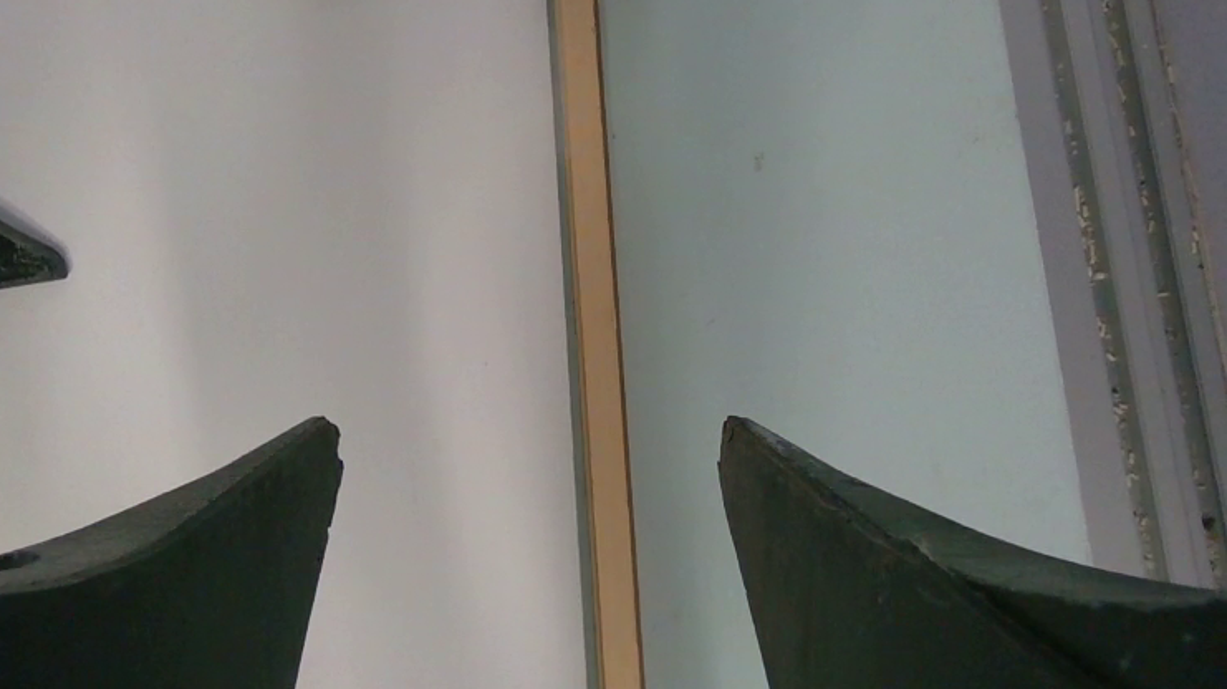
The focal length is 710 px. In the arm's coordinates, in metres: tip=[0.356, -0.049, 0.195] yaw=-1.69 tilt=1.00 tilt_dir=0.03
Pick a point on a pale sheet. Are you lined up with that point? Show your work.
Pale sheet: at (269, 139)
Where the gripper would land if it went straight down: (616, 426)
Offset right in the picture ≈ -0.178 m
Offset up in the picture ≈ 0.146 m
Picture right, in the arm's axes = (cos(yaw), sin(yaw)) = (cos(-1.69), sin(-1.69)) = (-0.119, -0.993)
Picture up, in the arm's axes = (-sin(yaw), cos(yaw)) = (0.993, -0.119)
Move = offset right × picture right + offset up × picture up = -0.178 × (-0.119, -0.993) + 0.146 × (0.993, -0.119) = (0.166, 0.159) m
Goal = tip + move = (0.356, -0.049) + (0.166, 0.159) = (0.522, 0.110) m
Length of the move = √(0.166² + 0.159²) = 0.230 m
Lined up (within 0.02 m)? 0.230 ≥ 0.02, so no
